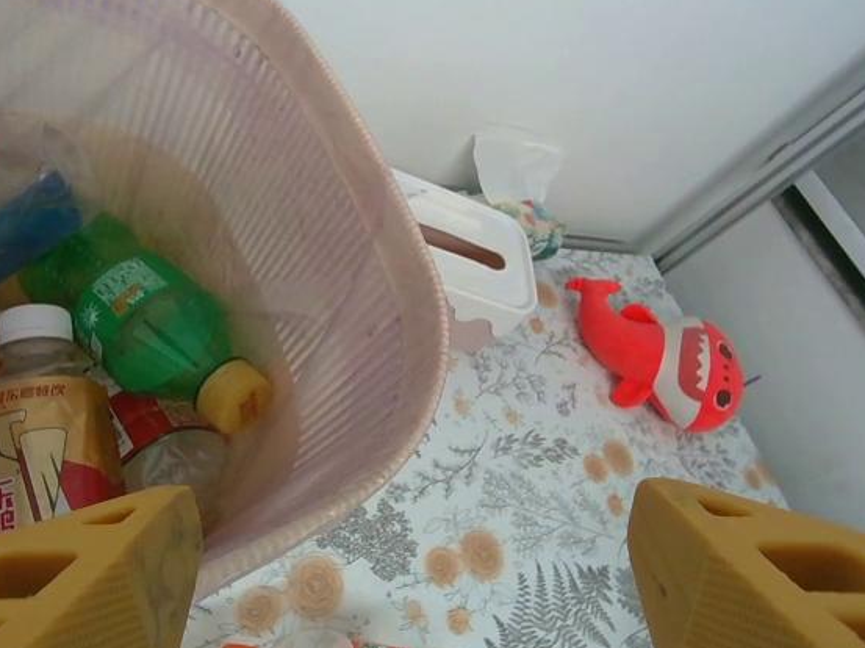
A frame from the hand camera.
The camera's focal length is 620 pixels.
You point straight at the bin near (93, 21) after moving 13 centimetres to the left and 6 centimetres up.
The gripper's remaining advance to be level with the bottle near (149, 323) is 17 centimetres.
The TCP must translate sideways to align with the bottle near (149, 323), by 12 centimetres to the left.
